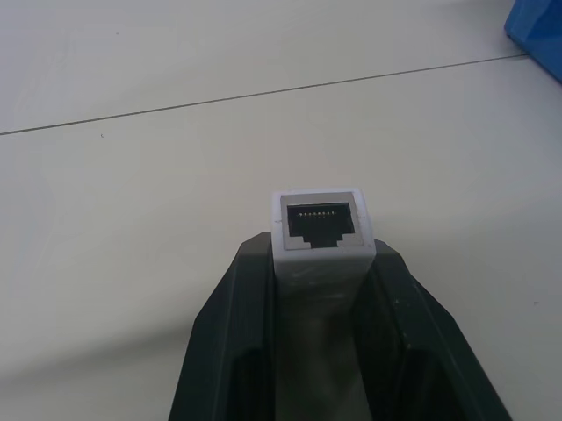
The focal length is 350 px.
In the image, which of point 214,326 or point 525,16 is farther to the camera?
point 525,16

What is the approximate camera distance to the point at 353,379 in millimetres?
82

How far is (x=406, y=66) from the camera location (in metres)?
0.16

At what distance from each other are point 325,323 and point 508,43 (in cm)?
17.6

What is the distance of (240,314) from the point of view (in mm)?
63

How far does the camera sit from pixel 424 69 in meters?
0.16

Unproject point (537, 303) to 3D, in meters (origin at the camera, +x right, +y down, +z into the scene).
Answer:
(0.070, 0.025, 0.093)

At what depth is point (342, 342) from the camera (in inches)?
3.39

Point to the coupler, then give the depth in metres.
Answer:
[321, 226], 0.072 metres

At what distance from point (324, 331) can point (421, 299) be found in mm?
30

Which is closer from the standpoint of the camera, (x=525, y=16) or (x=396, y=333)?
(x=396, y=333)

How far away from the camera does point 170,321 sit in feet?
0.30

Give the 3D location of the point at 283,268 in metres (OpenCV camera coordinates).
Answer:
(0.000, 0.012, 0.072)

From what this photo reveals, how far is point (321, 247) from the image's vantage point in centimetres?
7.0

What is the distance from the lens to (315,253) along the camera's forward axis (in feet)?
0.23

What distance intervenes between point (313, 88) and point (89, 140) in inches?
3.78

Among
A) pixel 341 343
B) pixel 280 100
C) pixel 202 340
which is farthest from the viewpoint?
pixel 280 100

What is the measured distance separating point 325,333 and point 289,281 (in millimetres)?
21
